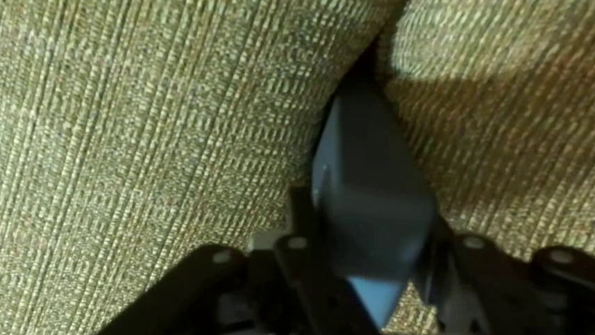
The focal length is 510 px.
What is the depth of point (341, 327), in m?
0.09
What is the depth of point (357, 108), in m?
0.19
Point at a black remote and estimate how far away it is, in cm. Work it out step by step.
Position in the image: (378, 193)
Edges: (323, 217), (428, 184)
Span in pixels = √((428 - 323)² + (217 - 184)²) = 110 px
Real span ≈ 3.1 cm
Depth = focal length × real span / span in pixels = 510 × 3.1 / 110 = 14.4 cm
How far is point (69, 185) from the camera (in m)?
0.20
